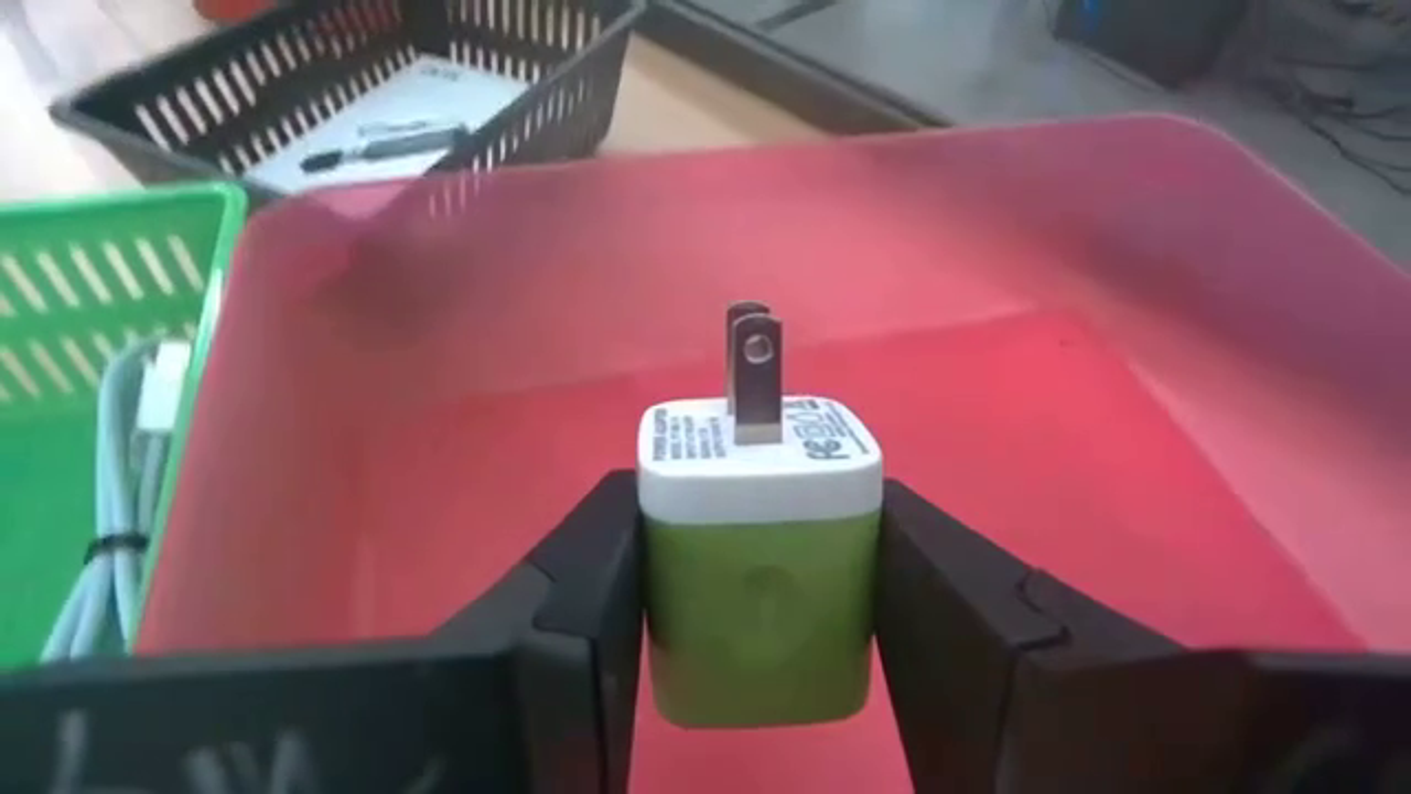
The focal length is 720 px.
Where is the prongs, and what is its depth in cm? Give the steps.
Position in the image: (755, 369)
Opposite edges: (755, 303), (755, 444)
Size in the image = 444 - 303 = 141 px
Actual size ≈ 1.9 cm
Depth = focal length × actual size / size in the image = 720 × 1.9 / 141 = 9.7 cm
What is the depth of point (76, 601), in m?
0.147
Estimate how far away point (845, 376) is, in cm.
22.1
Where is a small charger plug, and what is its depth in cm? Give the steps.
Position in the image: (757, 554)
Opposite edges: (760, 312), (760, 726)
Size in the image = 726 - 312 = 414 px
Actual size ≈ 5.6 cm
Depth = focal length × actual size / size in the image = 720 × 5.6 / 414 = 9.7 cm
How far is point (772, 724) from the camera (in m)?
0.096
